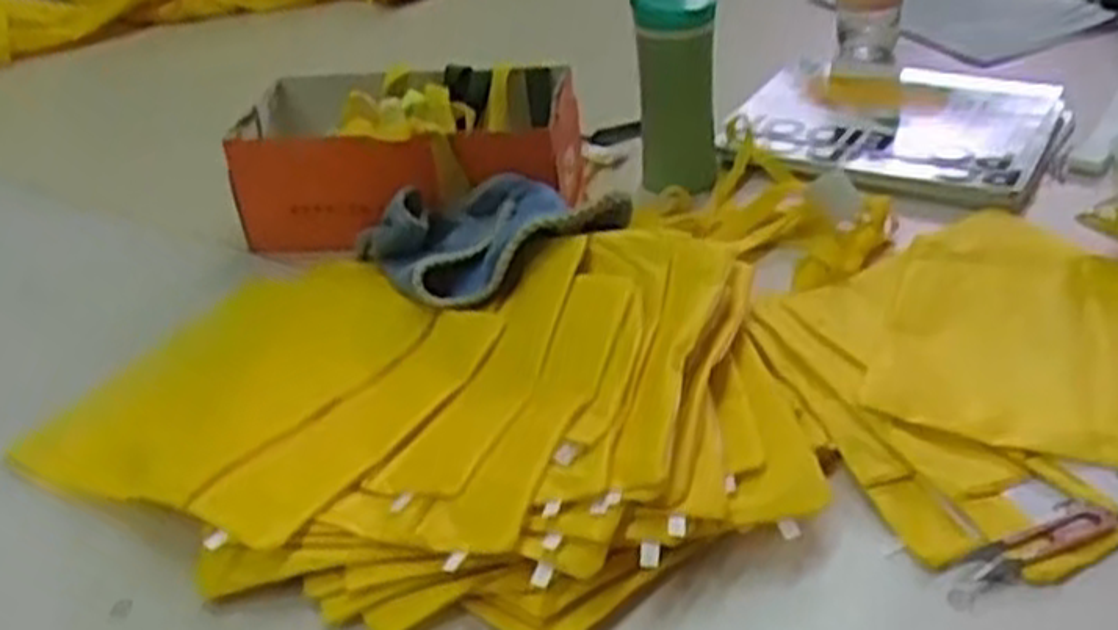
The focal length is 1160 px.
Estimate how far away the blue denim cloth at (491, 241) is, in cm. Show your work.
Edges: (357, 257), (631, 216)
Real size ≈ 22.5 cm
Size in the image = √((631 − 357)² + (257 − 216)²) = 277 px
Depth = focal length × real size / size in the image = 1160 × 22.5 / 277 = 94.2 cm
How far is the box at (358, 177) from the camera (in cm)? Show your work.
Edges: (226, 170), (581, 143)
Real size ≈ 32.6 cm
Size in the image = √((581 − 226)² + (170 − 143)²) = 356 px
Depth = focal length × real size / size in the image = 1160 × 32.6 / 356 = 106.2 cm
